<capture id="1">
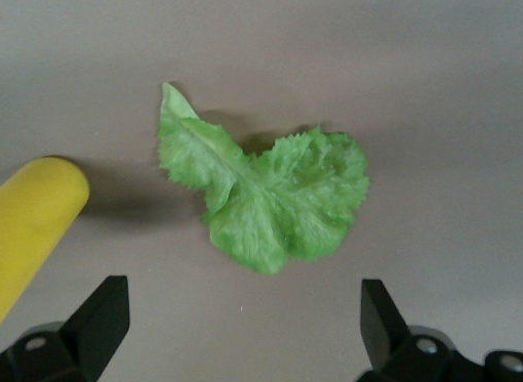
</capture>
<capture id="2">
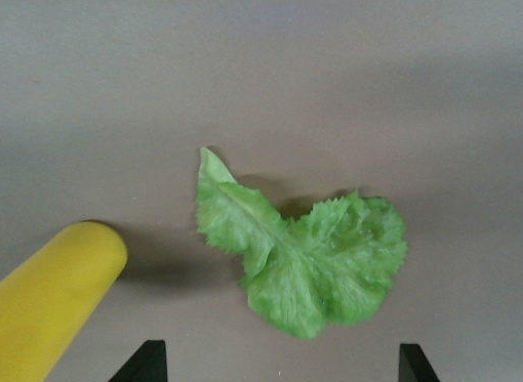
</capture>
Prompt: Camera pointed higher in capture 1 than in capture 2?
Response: no

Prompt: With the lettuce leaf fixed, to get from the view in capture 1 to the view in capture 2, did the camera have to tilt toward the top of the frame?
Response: yes

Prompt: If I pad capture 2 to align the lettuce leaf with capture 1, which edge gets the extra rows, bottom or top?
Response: bottom

